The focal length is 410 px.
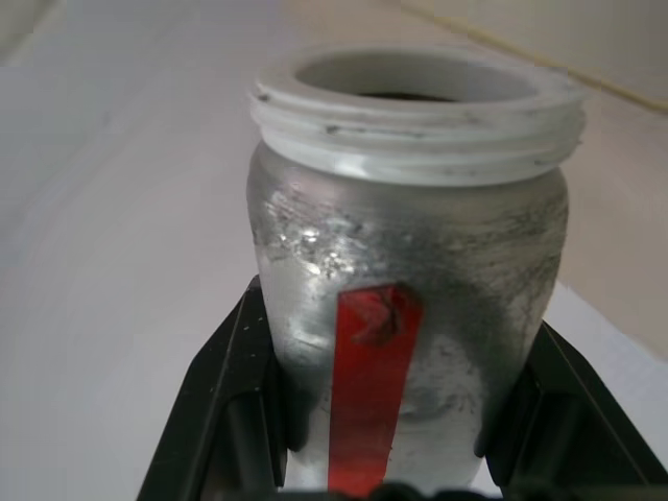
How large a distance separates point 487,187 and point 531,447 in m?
0.043

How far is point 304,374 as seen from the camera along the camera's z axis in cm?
6.1

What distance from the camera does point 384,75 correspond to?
6.5 cm

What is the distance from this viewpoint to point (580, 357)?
0.068 meters

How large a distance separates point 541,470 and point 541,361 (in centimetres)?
1.7

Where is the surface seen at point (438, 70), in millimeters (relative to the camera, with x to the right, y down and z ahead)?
(16, -29, 64)

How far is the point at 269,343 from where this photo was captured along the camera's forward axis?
6.6cm

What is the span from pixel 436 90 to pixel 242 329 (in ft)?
0.165

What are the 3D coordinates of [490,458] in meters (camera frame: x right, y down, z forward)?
(0.028, 0.037, 0.073)

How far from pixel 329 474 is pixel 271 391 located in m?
0.020

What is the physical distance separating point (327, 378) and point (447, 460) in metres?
0.027

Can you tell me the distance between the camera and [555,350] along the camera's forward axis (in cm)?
6.8

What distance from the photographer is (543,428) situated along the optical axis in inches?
2.47

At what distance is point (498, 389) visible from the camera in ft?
0.203

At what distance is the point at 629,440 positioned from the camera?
2.23 inches

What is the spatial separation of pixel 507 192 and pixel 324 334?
0.031 m

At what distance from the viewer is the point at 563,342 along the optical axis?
7.0 cm

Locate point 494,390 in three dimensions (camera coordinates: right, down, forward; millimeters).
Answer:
(24, 21, 61)
